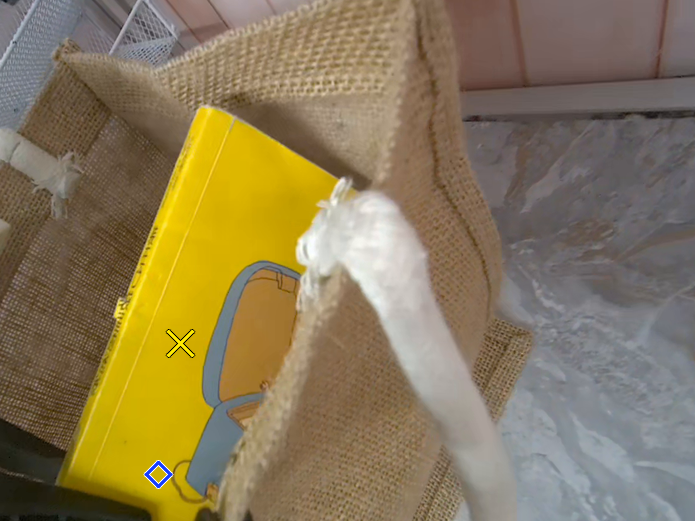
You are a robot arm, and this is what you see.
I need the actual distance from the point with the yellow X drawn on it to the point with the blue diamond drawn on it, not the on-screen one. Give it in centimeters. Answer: 4.0 centimetres
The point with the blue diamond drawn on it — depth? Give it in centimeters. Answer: 11.9 centimetres
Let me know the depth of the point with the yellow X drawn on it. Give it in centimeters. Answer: 12.1 centimetres
